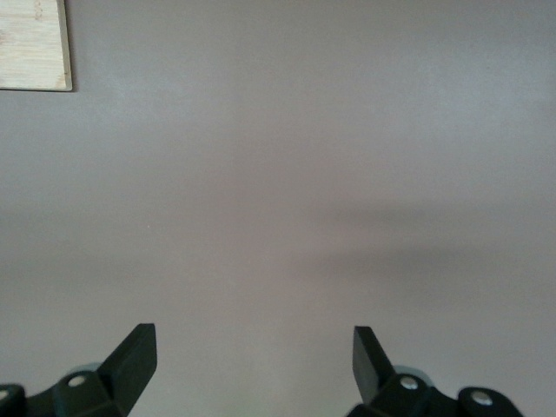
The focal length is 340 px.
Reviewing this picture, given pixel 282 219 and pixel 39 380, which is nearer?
pixel 282 219

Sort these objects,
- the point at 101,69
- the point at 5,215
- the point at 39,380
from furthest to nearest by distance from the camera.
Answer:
1. the point at 39,380
2. the point at 5,215
3. the point at 101,69

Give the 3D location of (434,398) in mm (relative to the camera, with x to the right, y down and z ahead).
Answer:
(47, 58, 102)

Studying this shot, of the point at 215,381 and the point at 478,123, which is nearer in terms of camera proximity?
the point at 478,123

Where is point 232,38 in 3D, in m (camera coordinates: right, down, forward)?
(-0.069, -0.248, 0.483)

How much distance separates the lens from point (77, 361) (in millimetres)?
581

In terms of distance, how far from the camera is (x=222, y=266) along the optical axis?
55.5 cm

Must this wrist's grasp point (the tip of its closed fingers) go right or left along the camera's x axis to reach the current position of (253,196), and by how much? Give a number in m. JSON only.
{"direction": "left", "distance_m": 0.032}

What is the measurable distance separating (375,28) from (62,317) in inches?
26.82

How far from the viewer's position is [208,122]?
0.506 m

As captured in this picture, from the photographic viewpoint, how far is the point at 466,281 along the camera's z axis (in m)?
0.580

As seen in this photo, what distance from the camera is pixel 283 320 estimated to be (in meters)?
0.581

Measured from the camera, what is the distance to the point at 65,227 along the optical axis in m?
0.530

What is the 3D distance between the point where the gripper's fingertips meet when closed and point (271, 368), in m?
0.491

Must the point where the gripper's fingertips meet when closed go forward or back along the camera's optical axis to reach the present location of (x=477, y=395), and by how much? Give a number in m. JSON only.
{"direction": "back", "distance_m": 0.068}

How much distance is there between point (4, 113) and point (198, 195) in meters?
0.304

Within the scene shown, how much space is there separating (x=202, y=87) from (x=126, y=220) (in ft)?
0.786

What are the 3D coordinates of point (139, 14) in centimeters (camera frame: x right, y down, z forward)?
(-19.9, -27.7, 47.1)

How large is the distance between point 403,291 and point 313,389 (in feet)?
0.804

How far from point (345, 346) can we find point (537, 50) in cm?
56.3

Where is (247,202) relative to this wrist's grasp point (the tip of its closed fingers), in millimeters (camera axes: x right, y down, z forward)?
(-42, -71, 371)

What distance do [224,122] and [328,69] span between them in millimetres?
175

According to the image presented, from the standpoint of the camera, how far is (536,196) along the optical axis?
553 mm

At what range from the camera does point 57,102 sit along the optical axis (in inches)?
19.33

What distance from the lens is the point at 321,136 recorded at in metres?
0.518

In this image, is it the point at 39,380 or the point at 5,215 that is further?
the point at 39,380

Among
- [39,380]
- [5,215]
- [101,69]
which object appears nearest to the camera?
[101,69]
